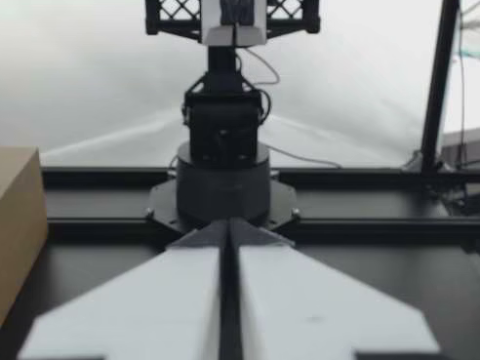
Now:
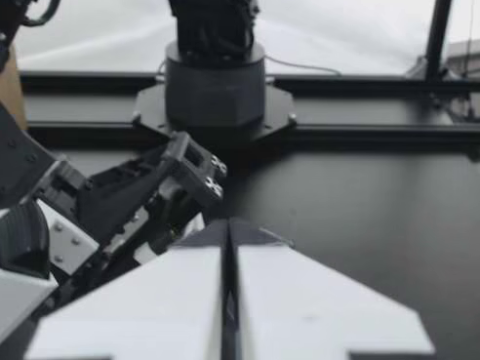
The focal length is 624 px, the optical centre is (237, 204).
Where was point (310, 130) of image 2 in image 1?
[313, 224]
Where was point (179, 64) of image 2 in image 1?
[190, 166]
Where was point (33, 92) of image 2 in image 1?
[52, 187]
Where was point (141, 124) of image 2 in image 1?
[155, 220]
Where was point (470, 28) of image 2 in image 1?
[463, 120]
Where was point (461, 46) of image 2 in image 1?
[455, 137]
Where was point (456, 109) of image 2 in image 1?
[451, 201]
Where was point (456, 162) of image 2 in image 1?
[452, 254]
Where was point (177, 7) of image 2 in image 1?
[189, 116]
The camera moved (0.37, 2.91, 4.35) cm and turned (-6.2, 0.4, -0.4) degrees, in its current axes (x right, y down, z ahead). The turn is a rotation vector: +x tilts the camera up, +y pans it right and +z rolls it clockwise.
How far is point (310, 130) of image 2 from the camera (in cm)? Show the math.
Match in image 1: (313, 224)
Lens distortion: small
With the camera's turn undone = (313, 224) rotated by (6.2, -0.4, 0.4) degrees = (309, 157)
Shift in y = 157 − 130 = 27 px
Pixels from centre = 157 − 204 = -47 px
Depth = (focal length × move down − pixels from centre × move ahead) / shift = (624 × 2.91 − (-47) × 4.35) / 27 = (1815.84 − (-204.45)) / 27 = 2020.29 / 27 = 74.8 cm
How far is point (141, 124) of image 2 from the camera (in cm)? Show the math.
Match in image 1: (155, 220)
Lens distortion: small
With the camera's turn undone = (155, 220) rotated by (6.2, -0.4, 0.4) degrees = (150, 152)
Shift in y = 152 − 124 = 28 px
Pixels from centre = 152 − 204 = -52 px
Depth = (focal length × move down − pixels from centre × move ahead) / shift = (624 × 2.91 − (-52) × 4.35) / 28 = (1815.84 − (-226.2)) / 28 = 2042.04 / 28 = 72.9 cm
